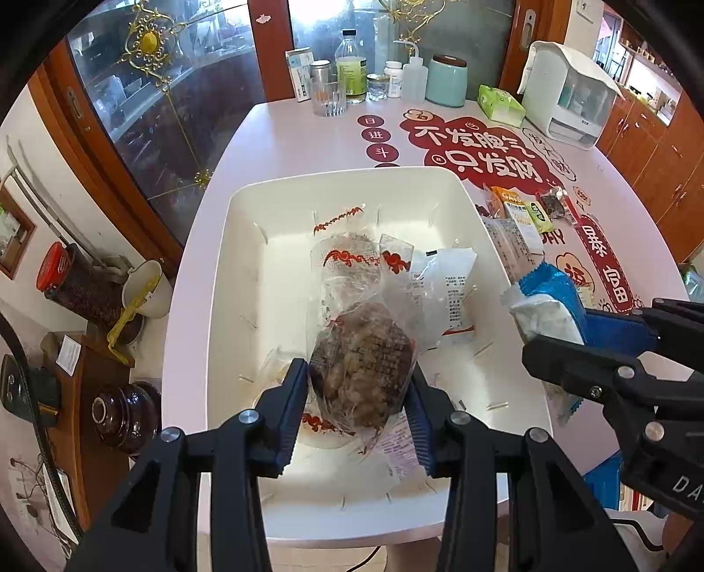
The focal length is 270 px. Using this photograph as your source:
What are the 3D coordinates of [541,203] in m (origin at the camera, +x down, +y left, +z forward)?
(-0.163, -0.327, 0.356)

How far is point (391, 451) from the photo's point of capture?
190mm

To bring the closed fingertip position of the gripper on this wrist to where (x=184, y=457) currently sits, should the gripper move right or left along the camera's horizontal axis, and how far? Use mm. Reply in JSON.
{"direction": "left", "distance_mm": 47}

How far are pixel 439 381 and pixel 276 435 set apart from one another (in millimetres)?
209

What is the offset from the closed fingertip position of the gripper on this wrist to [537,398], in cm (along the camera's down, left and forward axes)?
(4.1, -14.2, 2.9)

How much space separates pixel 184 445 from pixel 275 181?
260 millimetres

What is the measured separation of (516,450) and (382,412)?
0.166 ft

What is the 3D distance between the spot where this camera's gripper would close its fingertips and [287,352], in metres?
0.149

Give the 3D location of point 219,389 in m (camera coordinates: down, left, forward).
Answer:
(0.068, 0.098, 0.178)

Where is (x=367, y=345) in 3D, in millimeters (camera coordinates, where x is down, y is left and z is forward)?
(17, -6, 97)

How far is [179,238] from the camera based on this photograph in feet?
3.510

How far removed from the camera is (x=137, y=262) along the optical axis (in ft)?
3.353

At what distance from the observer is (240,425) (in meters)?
0.070

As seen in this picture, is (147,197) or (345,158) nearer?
(345,158)

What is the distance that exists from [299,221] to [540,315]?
27.8 centimetres

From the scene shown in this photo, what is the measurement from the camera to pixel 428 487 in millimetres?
187

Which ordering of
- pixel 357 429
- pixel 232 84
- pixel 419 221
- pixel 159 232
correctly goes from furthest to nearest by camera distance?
pixel 159 232
pixel 232 84
pixel 419 221
pixel 357 429

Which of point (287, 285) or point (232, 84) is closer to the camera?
point (287, 285)

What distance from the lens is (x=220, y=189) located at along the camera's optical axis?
0.392m

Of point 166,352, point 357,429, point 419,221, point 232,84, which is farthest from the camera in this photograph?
point 232,84

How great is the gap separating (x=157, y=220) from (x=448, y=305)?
1197mm

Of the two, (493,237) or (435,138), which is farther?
(435,138)

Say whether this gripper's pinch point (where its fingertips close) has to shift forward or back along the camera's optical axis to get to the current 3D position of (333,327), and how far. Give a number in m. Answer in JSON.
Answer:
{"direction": "back", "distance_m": 0.022}

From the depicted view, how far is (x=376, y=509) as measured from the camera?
6.45 inches

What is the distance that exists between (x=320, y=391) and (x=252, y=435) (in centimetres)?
3.8

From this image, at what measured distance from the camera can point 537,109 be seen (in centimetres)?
47.3

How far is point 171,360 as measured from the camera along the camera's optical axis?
261 mm
